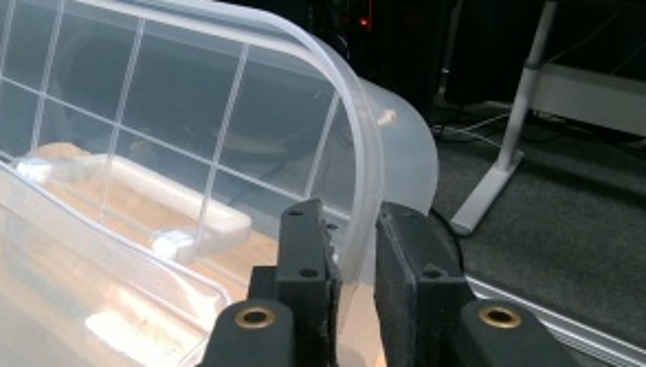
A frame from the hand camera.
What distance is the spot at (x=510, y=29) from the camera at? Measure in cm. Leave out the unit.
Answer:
170.6
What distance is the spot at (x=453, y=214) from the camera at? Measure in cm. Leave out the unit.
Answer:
144.9
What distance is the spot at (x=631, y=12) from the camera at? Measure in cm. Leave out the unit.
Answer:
76.6
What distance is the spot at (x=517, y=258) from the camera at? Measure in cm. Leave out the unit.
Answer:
130.6
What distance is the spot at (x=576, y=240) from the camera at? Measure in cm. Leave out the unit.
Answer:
136.2
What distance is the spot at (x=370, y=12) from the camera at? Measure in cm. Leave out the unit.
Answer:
185.7
